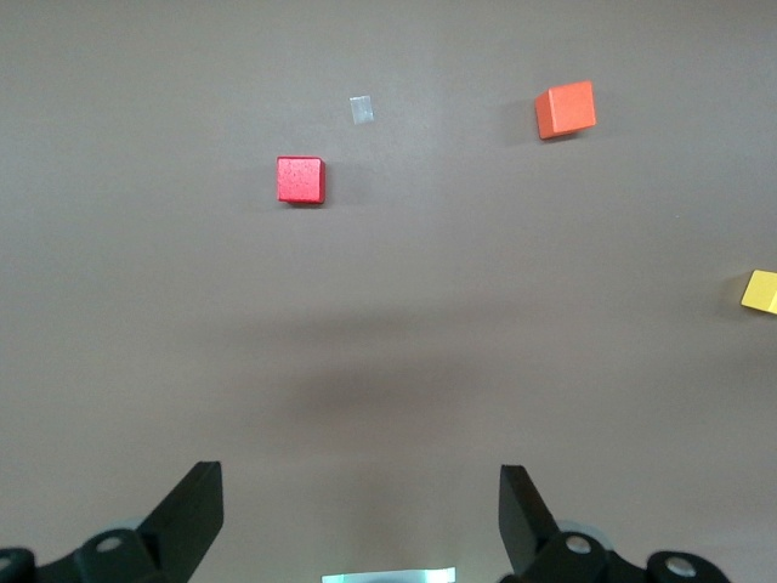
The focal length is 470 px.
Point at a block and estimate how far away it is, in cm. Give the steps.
Location: (565, 108)
Edges: (561, 85), (570, 133)
Size in pixels = sqrt((570 - 561)^2 + (133 - 85)^2) = 49 px
Physical size ≈ 5.4 cm
Depth = focal length * physical size / size in pixels = 470 * 5.4 / 49 = 51.8 cm
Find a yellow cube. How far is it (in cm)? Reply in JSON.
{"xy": [759, 296], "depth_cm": 60.8}
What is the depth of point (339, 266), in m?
0.598
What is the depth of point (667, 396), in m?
0.652
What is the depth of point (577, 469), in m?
0.667
